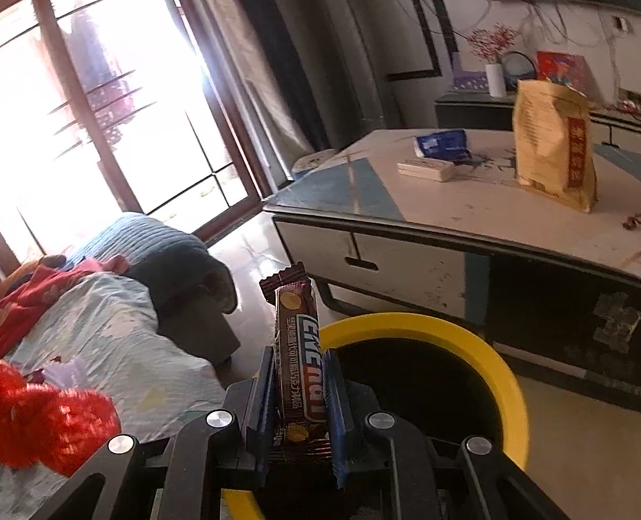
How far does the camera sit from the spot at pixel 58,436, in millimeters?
about 115mm
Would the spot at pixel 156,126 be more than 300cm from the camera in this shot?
no
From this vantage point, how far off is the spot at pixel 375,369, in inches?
about 13.7in
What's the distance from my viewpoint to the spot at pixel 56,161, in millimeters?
about 1251mm
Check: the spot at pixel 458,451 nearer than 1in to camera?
no
